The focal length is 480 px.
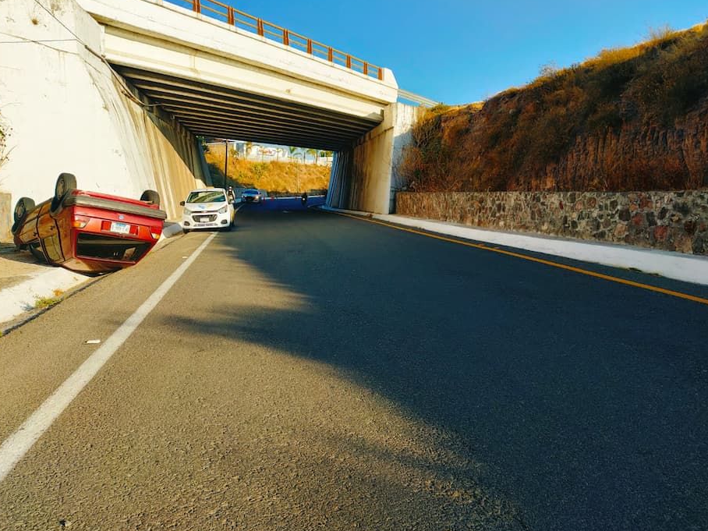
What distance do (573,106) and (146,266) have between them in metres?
15.3

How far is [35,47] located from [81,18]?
2461 mm

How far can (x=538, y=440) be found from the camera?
101 inches

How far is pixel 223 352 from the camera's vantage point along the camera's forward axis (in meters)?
4.18

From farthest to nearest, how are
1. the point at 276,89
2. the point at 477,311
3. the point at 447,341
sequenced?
the point at 276,89, the point at 477,311, the point at 447,341

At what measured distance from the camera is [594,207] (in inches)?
467

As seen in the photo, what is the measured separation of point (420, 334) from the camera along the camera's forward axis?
4589 mm

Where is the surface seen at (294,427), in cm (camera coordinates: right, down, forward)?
(-34, 93, 276)

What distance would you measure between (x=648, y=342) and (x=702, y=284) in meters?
3.66

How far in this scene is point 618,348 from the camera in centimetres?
413

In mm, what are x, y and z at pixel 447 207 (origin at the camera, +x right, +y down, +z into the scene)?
(4159, -2568, 21276)

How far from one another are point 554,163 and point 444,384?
1564cm

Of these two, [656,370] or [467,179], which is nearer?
[656,370]

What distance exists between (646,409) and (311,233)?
46.6ft

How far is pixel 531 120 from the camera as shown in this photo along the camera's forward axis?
19.4 metres

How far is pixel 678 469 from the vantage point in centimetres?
228

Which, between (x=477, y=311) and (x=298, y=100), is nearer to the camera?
(x=477, y=311)

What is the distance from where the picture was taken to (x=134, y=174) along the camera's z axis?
19.4 m

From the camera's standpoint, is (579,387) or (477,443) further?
(579,387)

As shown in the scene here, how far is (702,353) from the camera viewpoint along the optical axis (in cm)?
395

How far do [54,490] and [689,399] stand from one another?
365 centimetres

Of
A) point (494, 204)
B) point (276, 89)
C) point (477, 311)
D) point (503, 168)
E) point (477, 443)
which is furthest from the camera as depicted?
point (276, 89)

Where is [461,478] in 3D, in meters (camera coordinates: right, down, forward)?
(0.51, 1.01, 2.25)
